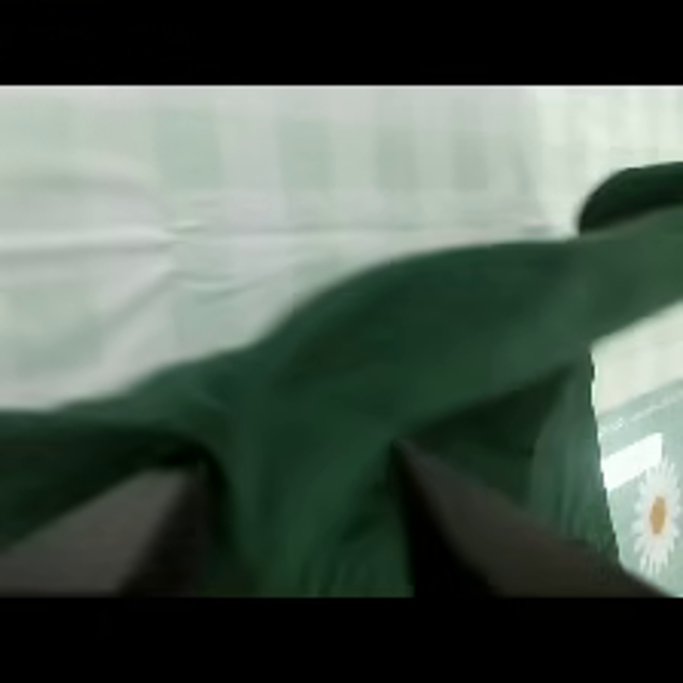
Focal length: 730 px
Q1. Estimate the true distance between the surface at (169,285) and the surface at (175,129).
A1. Roughly 3.0 inches in a straight line.

Q2. Estimate the true distance between the surface at (169,190) and the surface at (47,327).
A2. Roughly 3.5 inches in a straight line.

Q3. Estimate the true distance between the surface at (77,178) and the surface at (25,117).
A3. Roughly 1.2 inches in a straight line.

